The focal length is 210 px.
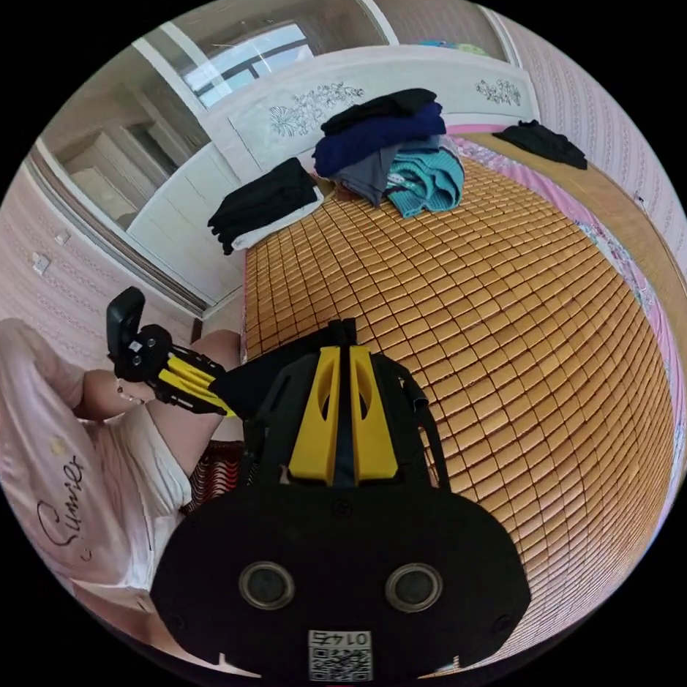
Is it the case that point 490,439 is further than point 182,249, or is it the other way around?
point 182,249

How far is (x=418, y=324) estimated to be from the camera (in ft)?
0.96

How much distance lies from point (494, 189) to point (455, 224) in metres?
0.24

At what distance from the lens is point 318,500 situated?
0.04m

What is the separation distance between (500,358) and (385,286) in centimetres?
21.3

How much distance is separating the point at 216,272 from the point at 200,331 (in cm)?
55.4

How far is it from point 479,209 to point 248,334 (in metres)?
0.58

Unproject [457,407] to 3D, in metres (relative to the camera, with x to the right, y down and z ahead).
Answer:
(0.146, 0.081, 0.232)

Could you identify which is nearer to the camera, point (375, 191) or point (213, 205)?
point (375, 191)

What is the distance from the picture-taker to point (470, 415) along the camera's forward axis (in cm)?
22.4

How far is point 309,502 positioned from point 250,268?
59.2 centimetres

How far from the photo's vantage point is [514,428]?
19.6 centimetres

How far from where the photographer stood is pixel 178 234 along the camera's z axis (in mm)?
862

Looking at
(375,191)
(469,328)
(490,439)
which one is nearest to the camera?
(490,439)

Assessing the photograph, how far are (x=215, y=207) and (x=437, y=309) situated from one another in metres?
1.19

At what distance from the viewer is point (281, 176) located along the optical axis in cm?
44.4

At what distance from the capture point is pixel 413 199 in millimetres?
391

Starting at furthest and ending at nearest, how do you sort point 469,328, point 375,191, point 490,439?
point 375,191, point 469,328, point 490,439

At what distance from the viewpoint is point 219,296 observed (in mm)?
1387

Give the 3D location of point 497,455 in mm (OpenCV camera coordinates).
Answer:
(193, 138, 192)

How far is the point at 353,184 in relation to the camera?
40.2cm

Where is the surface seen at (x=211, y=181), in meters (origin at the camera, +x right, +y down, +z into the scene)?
(-0.648, -0.802, 0.706)

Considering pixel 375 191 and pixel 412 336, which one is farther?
pixel 375 191
